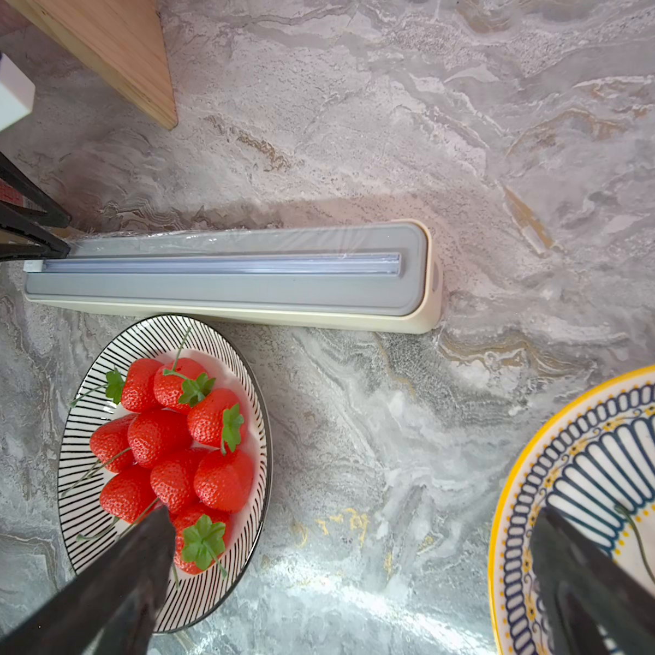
Input: Are you pointing at the long pale dispenser box near (x=231, y=284) closely enough that the miss is under 40 millimeters? True or false?
Output: False.
Input: If we only count the gripper's forward direction, how far is the long pale dispenser box near (x=231, y=284) from the fingertips? Use millimeters.
Output: 160
